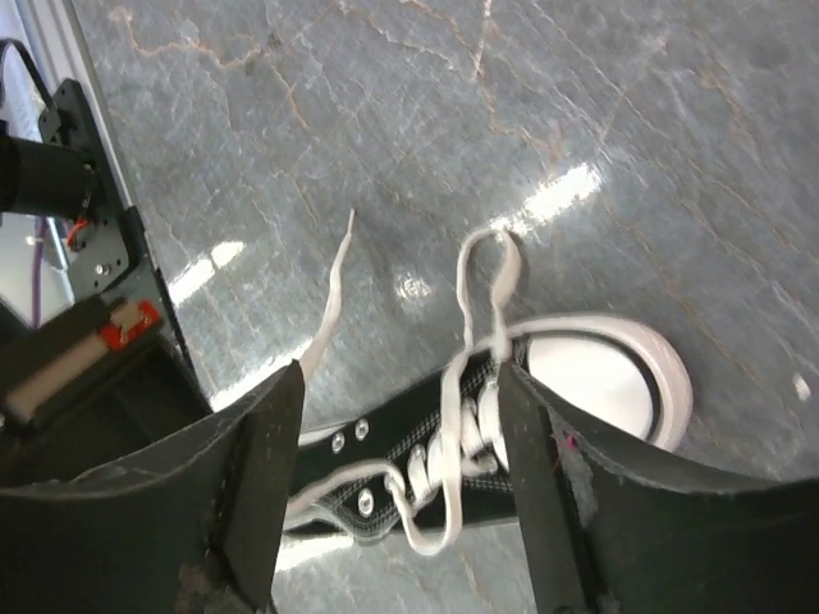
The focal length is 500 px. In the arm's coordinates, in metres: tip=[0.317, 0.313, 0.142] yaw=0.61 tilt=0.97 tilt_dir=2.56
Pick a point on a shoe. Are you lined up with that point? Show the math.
Shoe: pixel (422, 463)
Where the gripper would land if lowered straight down: (497, 353)
Gap right in the picture ≈ -0.031 m
Gap up in the picture ≈ -0.051 m
Picture right, in the arm's axes = (cos(yaw), sin(yaw)) = (cos(0.61), sin(0.61)) = (0.820, 0.573)
Picture up, in the arm's axes = (-sin(yaw), cos(yaw)) = (-0.573, 0.820)
Move = gap right · picture right + gap up · picture up = -0.031 · (0.820, 0.573) + (-0.051) · (-0.573, 0.820) = (0.004, -0.060) m
Goal = tip + move = (0.317, 0.313) + (0.004, -0.060) = (0.321, 0.253) m
Length of the move = √(0.004² + (-0.060)²) = 0.060 m
Lined up (within 0.02 m)? 0.060 ≥ 0.02, so no
